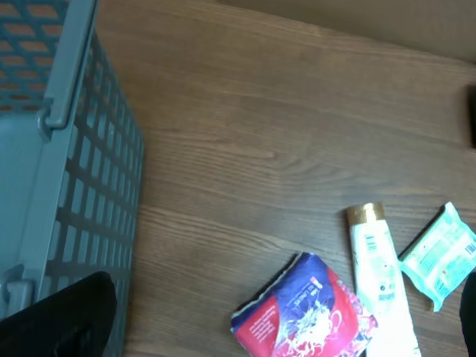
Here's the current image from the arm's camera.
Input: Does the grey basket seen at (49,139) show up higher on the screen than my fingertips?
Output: yes
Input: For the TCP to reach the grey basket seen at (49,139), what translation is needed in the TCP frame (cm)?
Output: 14.2 to the left / 0.3 up / 11.8 forward
